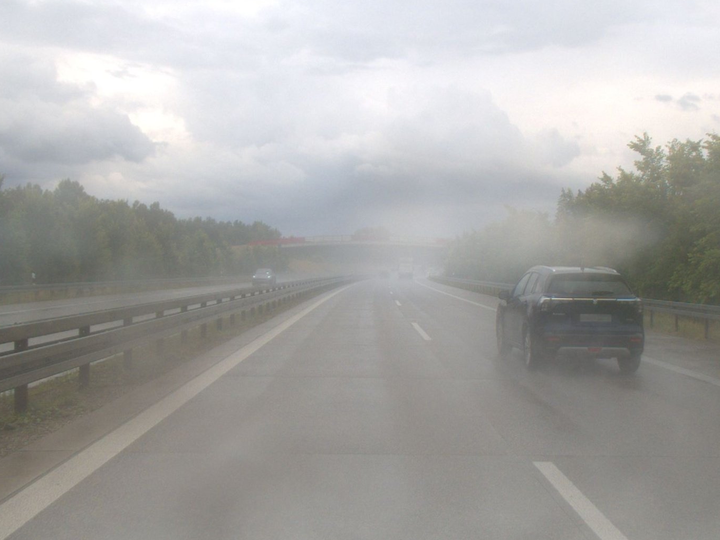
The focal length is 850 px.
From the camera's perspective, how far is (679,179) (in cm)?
2973

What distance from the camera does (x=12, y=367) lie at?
7.81 m

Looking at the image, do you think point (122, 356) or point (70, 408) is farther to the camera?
point (122, 356)

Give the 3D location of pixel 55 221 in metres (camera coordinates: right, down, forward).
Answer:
(-18.15, -2.79, 51.28)

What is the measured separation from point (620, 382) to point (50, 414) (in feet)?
22.6

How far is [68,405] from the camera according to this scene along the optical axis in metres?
9.44

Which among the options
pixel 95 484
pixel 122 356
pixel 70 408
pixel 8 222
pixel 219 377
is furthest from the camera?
pixel 8 222

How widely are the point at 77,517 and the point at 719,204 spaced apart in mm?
23150

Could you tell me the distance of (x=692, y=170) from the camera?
2974 centimetres

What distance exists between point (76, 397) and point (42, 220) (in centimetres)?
4428

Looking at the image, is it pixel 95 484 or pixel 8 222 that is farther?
pixel 8 222

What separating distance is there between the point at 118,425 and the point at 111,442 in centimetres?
61

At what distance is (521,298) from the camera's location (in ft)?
36.4

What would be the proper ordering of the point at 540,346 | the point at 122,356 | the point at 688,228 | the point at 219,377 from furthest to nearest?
the point at 688,228 → the point at 122,356 → the point at 219,377 → the point at 540,346

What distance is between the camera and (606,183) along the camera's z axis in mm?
39237

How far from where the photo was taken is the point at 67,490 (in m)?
5.97

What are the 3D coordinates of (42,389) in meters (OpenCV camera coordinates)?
(-4.13, 1.49, 11.24)

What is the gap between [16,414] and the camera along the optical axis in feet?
28.6

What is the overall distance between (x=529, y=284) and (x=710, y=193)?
19.6 m

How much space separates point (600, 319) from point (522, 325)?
3.42 feet

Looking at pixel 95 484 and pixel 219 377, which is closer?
pixel 95 484

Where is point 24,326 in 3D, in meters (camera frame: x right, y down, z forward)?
(-3.31, 0.53, 8.49)

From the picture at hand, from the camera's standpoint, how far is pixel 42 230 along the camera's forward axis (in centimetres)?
5101
